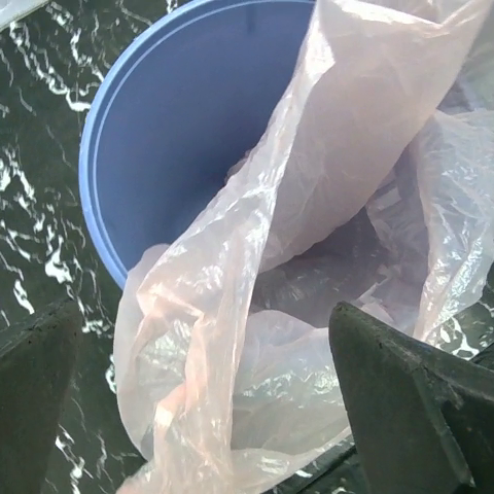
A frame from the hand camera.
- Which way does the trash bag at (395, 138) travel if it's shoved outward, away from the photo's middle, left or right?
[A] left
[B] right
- [B] right
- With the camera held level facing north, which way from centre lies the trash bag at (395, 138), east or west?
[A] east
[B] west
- [A] east
